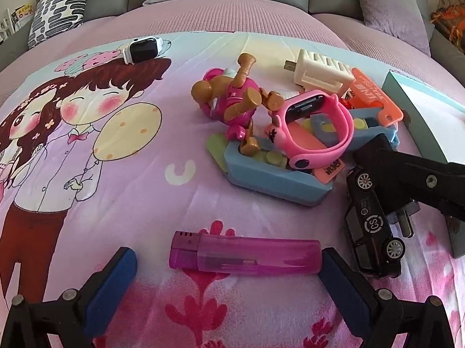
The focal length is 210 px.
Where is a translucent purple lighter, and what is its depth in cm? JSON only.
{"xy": [243, 256], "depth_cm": 10.1}
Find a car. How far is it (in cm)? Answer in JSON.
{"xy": [371, 224], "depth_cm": 9.5}
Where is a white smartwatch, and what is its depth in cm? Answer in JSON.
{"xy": [143, 48], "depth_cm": 21.4}
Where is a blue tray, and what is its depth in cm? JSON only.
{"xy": [271, 179], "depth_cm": 12.0}
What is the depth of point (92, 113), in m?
0.17
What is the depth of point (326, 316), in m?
0.09
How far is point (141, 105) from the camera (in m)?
0.17
